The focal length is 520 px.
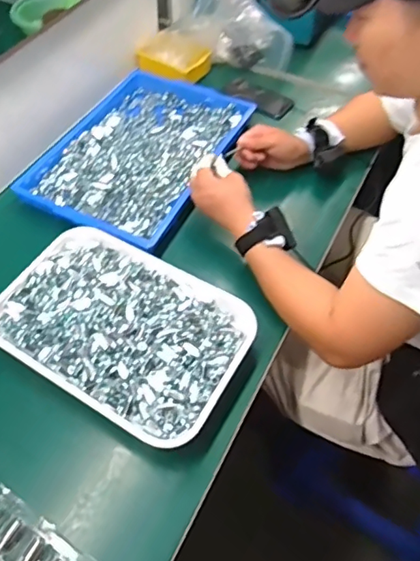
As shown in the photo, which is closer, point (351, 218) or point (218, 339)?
point (218, 339)

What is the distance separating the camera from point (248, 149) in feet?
2.943

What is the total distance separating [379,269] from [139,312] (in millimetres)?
319

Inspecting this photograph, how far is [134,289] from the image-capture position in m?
0.755

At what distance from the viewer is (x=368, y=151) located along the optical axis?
0.978m

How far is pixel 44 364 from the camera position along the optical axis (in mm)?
694

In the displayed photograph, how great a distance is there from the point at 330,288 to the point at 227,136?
40.6cm

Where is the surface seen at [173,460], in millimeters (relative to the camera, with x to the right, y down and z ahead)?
(-48, 224, 674)

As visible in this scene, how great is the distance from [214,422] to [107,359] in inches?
6.32

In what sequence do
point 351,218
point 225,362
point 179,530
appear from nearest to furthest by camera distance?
point 179,530
point 225,362
point 351,218

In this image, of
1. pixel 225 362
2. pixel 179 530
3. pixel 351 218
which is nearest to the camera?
pixel 179 530

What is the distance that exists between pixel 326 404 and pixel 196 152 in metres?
0.484

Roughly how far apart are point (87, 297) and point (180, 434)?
0.759 feet

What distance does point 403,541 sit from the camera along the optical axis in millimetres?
1100

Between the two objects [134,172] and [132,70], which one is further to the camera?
[132,70]

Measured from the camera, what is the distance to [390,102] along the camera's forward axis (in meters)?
0.907

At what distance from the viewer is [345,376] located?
84.8cm

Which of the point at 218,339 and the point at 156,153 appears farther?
the point at 156,153

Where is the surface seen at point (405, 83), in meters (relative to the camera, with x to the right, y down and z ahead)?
(0.240, -0.244, 0.646)

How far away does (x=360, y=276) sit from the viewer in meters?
0.701

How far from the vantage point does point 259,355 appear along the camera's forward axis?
74.3 cm

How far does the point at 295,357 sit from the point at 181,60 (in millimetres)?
685

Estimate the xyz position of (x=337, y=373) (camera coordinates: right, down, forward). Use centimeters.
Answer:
(19.7, 14.3, 85.3)
